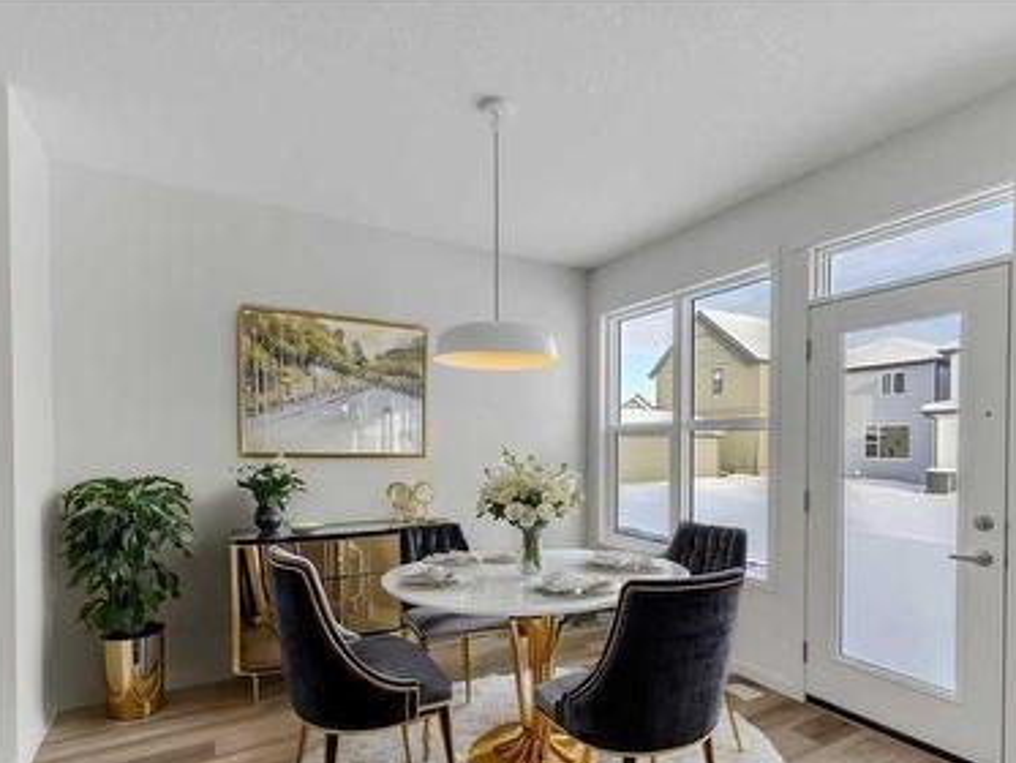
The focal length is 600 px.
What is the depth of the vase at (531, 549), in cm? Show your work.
Edges: (531, 525), (531, 575)
True size ≈ 20.2 cm
Size in the image = 575 − 525 = 50 px
Depth = focal length × true size ÷ size in the image = 600 × 20.2 ÷ 50 = 242.4 cm
